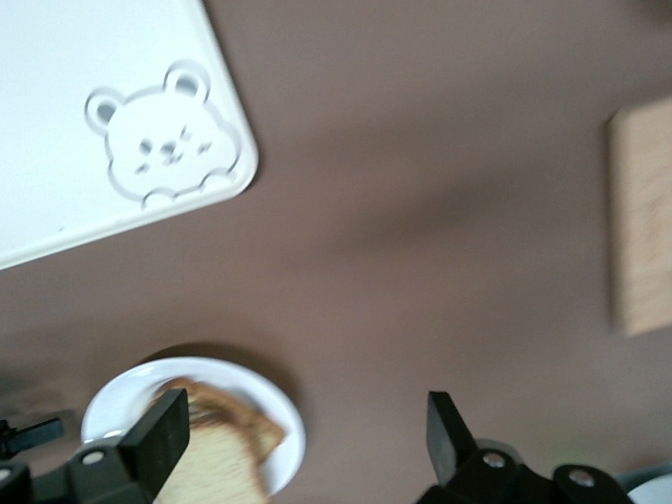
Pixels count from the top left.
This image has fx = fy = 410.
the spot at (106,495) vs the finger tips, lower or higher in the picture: lower
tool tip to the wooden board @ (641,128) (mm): 382
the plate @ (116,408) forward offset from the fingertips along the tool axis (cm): 23.5
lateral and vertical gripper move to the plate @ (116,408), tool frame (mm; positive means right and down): -214, 126
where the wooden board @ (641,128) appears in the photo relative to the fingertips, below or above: above
